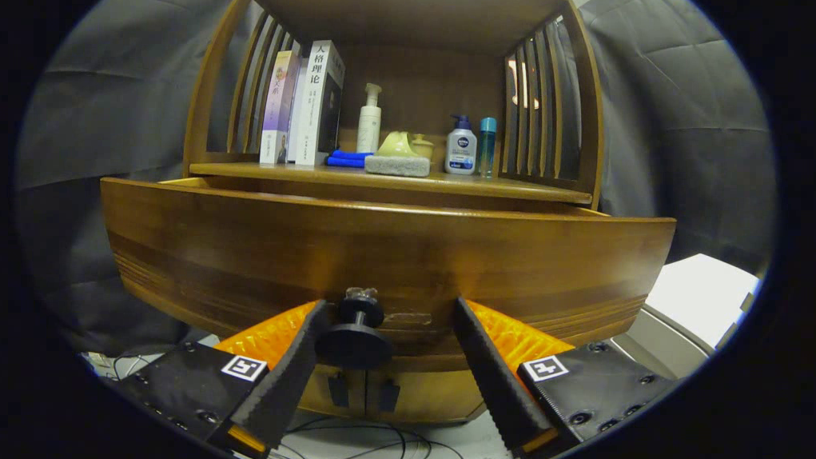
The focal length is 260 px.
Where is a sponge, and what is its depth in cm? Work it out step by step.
Pixel: (379, 164)
Edge pixels: (364, 165), (430, 167)
Size in pixels = sqrt((430 - 364)^2 + (167 - 165)^2) = 66 px
True size ≈ 7.4 cm
Distance = focal length * true size / size in pixels = 260 * 7.4 / 66 = 29.2 cm
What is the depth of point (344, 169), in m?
0.35
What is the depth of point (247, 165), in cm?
31.6
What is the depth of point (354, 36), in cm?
51.7
